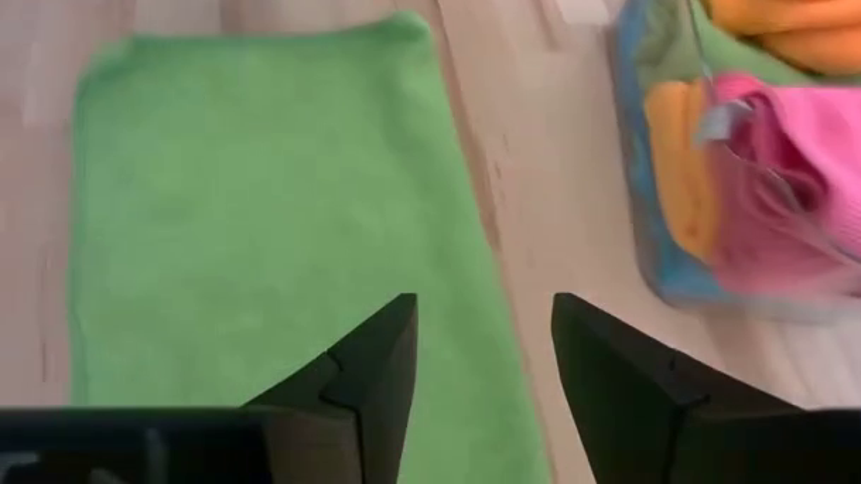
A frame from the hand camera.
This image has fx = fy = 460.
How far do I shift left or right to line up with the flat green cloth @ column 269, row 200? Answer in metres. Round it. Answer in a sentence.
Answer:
Laterally, the flat green cloth @ column 269, row 200 lies away from the gripper tips by 0.10 m left.
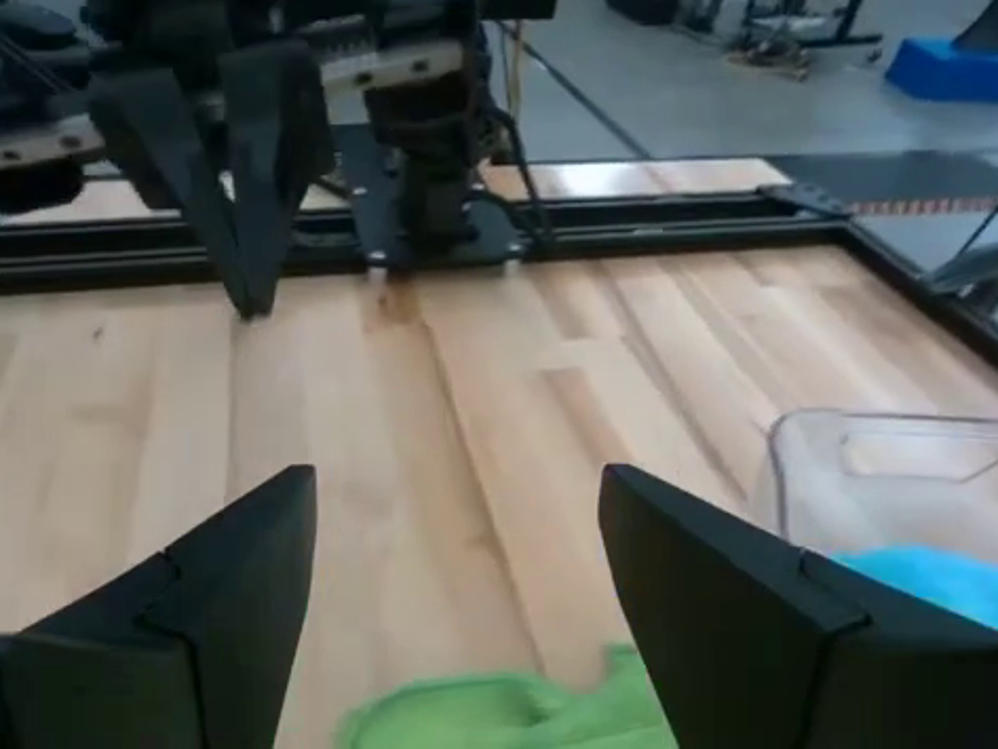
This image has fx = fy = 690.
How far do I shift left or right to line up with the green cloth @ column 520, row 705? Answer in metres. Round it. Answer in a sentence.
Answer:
Laterally, the green cloth @ column 520, row 705 lies away from the gripper tips by 0.04 m right.
